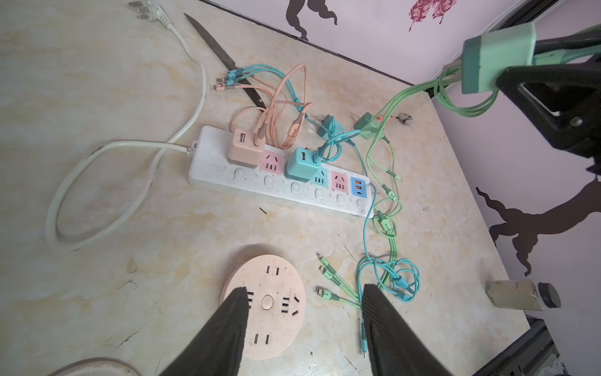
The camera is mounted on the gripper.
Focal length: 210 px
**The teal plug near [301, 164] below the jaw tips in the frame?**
no

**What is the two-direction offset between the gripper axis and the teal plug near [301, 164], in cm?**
0.2cm to the left / 2.3cm down

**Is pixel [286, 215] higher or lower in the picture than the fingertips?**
higher

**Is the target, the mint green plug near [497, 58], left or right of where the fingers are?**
right

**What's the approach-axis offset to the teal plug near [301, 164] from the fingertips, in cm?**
20.3cm

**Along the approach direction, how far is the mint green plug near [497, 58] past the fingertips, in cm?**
13.4cm

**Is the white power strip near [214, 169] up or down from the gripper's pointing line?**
down

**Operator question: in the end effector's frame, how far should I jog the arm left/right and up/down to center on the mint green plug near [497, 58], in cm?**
16.1cm to the right / 9.4cm up

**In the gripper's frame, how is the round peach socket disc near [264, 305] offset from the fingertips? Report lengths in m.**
0.044m to the left / 0.145m down / 0.095m forward

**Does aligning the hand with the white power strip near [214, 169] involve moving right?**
no

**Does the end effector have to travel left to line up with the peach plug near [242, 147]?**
yes

